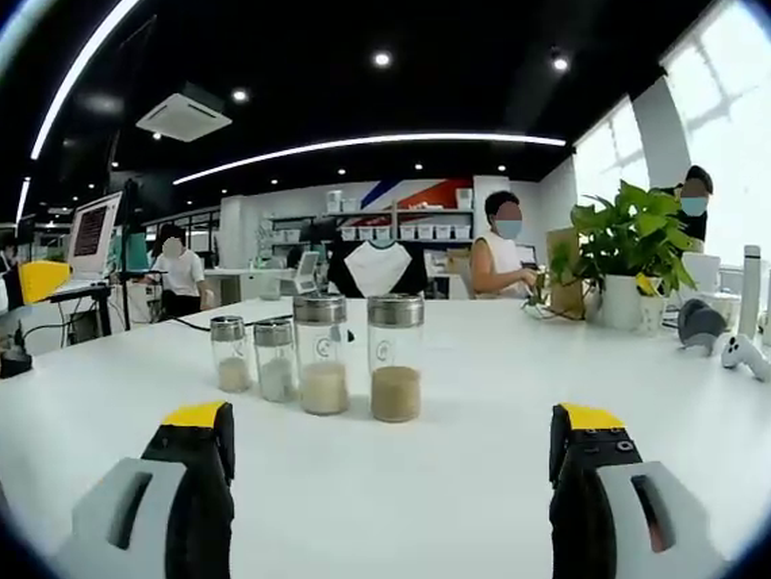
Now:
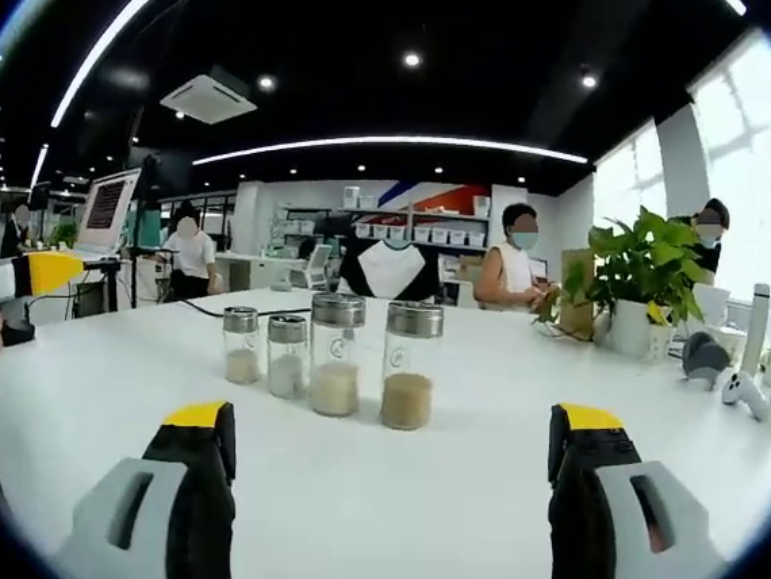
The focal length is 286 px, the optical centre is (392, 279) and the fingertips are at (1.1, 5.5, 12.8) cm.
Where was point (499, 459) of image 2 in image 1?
[494, 445]
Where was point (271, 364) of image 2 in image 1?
[260, 370]
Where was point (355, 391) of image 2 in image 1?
[344, 389]
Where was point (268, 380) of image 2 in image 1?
[259, 386]
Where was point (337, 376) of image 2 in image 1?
[325, 375]
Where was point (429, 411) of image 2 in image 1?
[419, 403]
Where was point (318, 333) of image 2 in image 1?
[303, 333]
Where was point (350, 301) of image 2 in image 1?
[330, 298]
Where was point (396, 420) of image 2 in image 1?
[387, 413]
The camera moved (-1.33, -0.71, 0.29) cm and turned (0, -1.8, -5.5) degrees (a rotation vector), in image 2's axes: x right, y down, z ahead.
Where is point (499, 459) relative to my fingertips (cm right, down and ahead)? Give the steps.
In image 1: (494, 445)
Lens distortion: too large to triangulate
Depth by eye: about 20.2 cm
Right of the camera: about 9.4 cm
Down from the camera: about 15.8 cm
From the fingertips = (right, down, depth) - fingertips = (9.4, 15.8, 20.2) - (1.1, 5.5, 12.8) = (8.3, 10.3, 7.4) cm
Would the fingertips close on that exact spot? no
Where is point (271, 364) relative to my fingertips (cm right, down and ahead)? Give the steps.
In image 1: (260, 370)
Lens distortion: too large to triangulate
Depth by eye: about 28.3 cm
Right of the camera: about -13.3 cm
Down from the camera: about 9.3 cm
From the fingertips = (right, down, depth) - fingertips = (-13.3, 9.3, 28.3) - (1.1, 5.5, 12.8) = (-14.4, 3.8, 15.5) cm
Would the fingertips close on that exact spot? no
